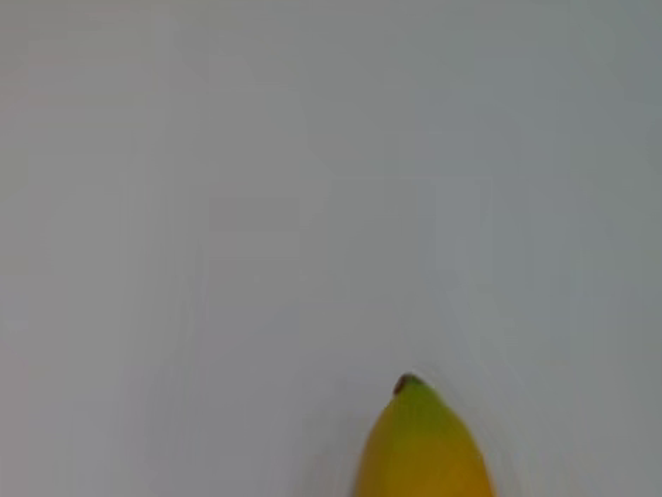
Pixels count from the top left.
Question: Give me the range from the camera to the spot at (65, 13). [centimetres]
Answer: 38.3

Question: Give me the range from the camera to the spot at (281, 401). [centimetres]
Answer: 26.0

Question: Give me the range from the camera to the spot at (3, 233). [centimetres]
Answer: 29.1

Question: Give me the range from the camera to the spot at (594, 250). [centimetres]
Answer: 31.9

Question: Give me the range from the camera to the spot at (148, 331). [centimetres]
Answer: 27.1

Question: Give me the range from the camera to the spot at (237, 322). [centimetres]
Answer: 27.8

